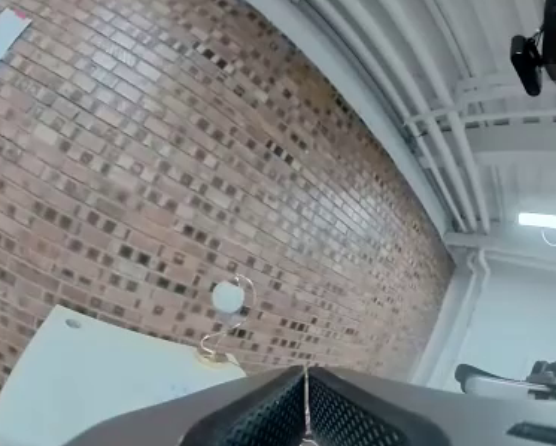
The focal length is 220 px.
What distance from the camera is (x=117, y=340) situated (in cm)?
67.4

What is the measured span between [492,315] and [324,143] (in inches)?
119.38

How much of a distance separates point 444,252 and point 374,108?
214.1 cm

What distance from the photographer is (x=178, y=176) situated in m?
0.914

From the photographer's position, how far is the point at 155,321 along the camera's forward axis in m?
0.876

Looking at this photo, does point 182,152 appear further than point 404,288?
No

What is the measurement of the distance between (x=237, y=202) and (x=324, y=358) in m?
1.235

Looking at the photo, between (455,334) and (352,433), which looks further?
(455,334)

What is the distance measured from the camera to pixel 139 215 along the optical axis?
0.844 m

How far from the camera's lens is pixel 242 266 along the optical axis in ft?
3.531

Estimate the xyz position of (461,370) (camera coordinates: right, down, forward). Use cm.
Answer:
(21.3, 16.9, 17.6)

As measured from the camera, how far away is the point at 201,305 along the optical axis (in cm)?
98.2

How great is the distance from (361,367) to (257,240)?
1.567 meters

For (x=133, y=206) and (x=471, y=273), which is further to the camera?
(x=471, y=273)

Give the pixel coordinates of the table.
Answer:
(75,376)

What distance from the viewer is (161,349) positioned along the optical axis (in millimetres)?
782

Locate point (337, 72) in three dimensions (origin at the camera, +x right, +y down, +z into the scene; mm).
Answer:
(359, -988, 1309)

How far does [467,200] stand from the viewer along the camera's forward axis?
69.11 inches
